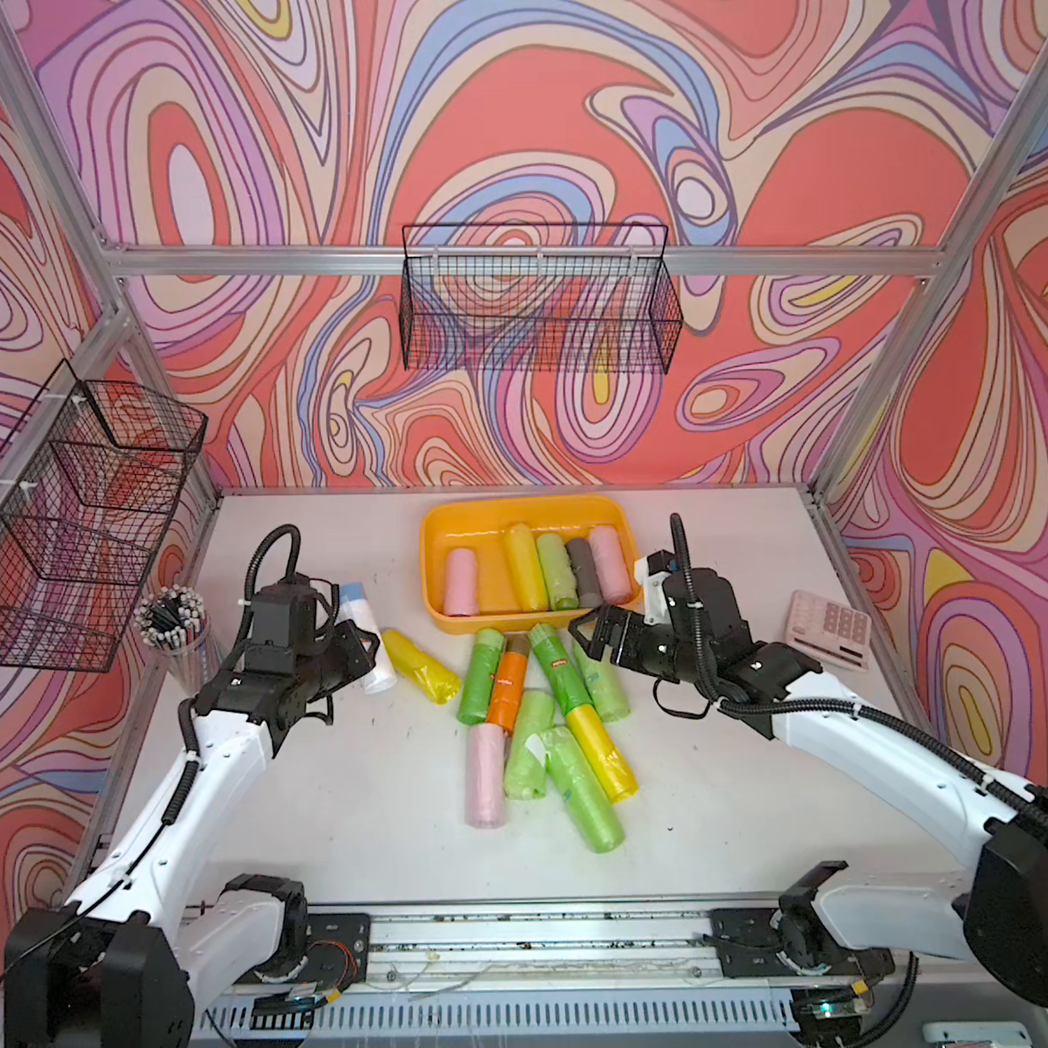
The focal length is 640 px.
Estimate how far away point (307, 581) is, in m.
0.77
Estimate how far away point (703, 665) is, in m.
0.62
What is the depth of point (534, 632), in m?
0.98
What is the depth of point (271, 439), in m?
1.16
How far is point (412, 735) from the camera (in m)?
0.92
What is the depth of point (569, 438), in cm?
118.3
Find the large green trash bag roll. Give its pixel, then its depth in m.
(591, 812), 0.814 m
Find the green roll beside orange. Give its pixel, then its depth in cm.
(483, 669), 94.8 cm
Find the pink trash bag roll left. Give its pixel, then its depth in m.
(486, 744), 0.868 m
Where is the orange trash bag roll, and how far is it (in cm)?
(503, 710), 91.9 cm
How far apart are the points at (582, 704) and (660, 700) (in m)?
0.20
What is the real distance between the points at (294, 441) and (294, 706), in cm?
69.3
